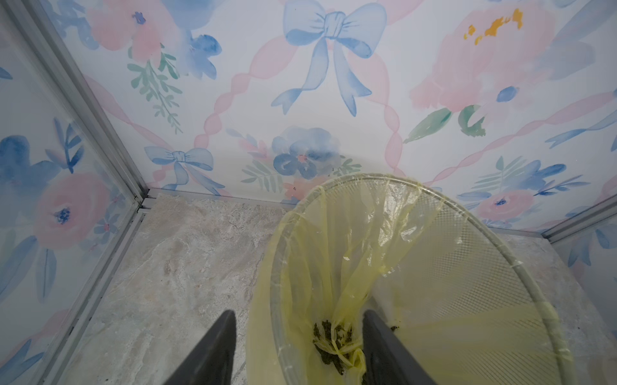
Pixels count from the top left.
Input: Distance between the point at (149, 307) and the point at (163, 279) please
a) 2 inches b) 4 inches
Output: a
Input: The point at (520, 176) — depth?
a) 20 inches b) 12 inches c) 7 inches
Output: a
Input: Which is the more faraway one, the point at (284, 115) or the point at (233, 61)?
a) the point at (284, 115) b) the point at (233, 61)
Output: a
